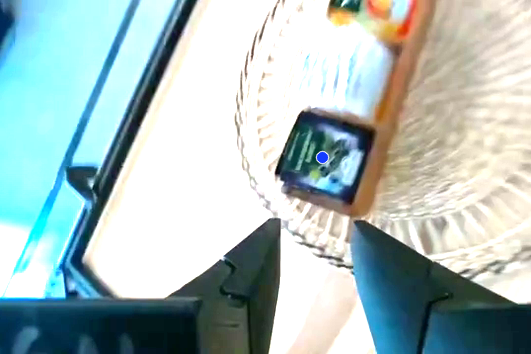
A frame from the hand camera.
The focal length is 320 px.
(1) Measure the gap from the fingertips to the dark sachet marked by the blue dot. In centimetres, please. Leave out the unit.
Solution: 18.3
